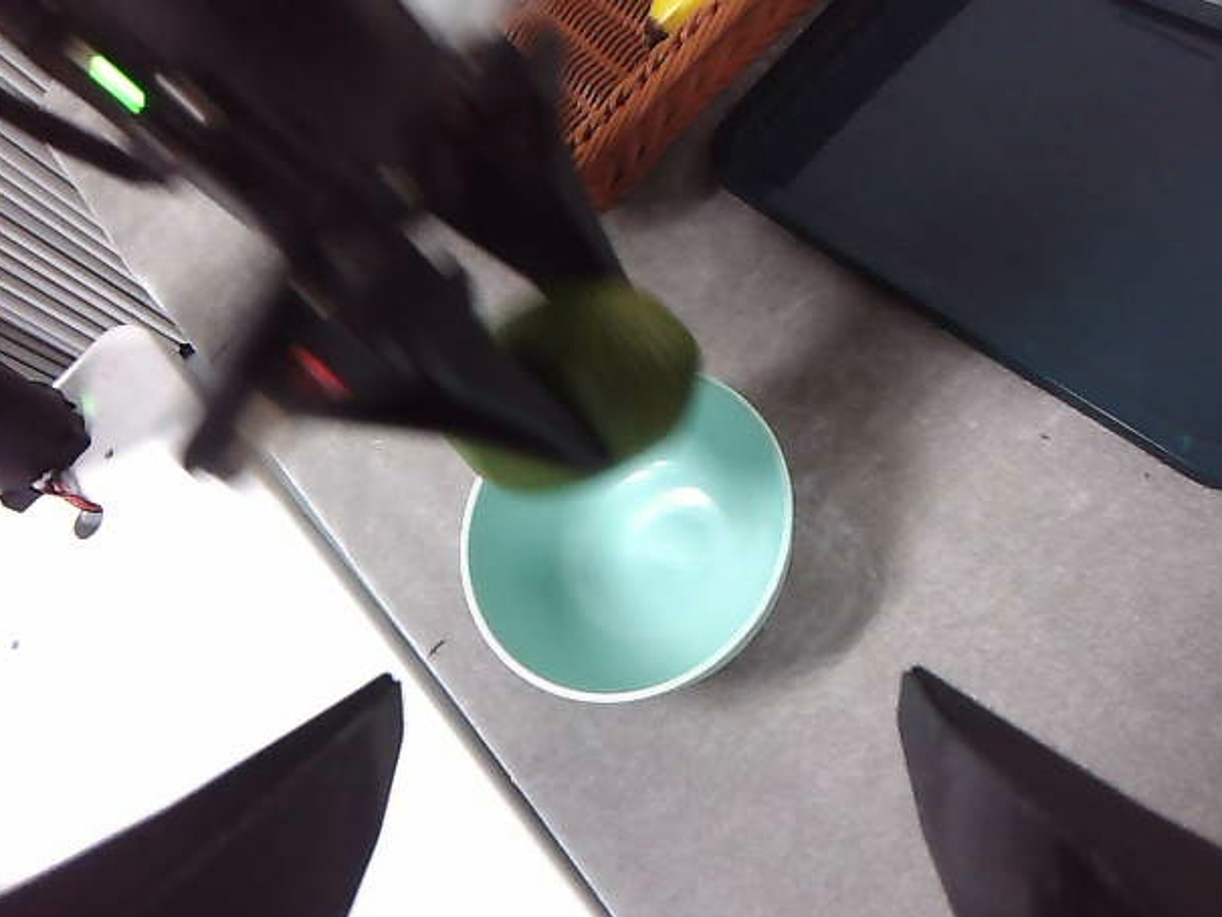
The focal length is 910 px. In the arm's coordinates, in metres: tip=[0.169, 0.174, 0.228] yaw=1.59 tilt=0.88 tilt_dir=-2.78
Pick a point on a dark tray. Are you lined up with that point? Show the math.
Dark tray: at (1039, 192)
Going straight down, the gripper lands at: (882, 827)
Gap right in the image ~ 0.084 m
Gap up in the image ~ 0.226 m
Image right, in the arm's axes = (cos(yaw), sin(yaw)) = (cos(1.59), sin(1.59)) = (-0.019, 1.000)
Image up, in the arm's axes = (-sin(yaw), cos(yaw)) = (-1.000, -0.019)
Move = gap right * image right + gap up * image up = 0.084 * (-0.019, 1.000) + 0.226 * (-1.000, -0.019) = (-0.228, 0.080) m
Target = tip + move = (0.169, 0.174) + (-0.228, 0.080) = (-0.059, 0.254) m
Length of the move = sqrt((-0.228)**2 + 0.080**2) = 0.242 m
Lined up (within 0.02 m)? 0.242 >= 0.02, so no
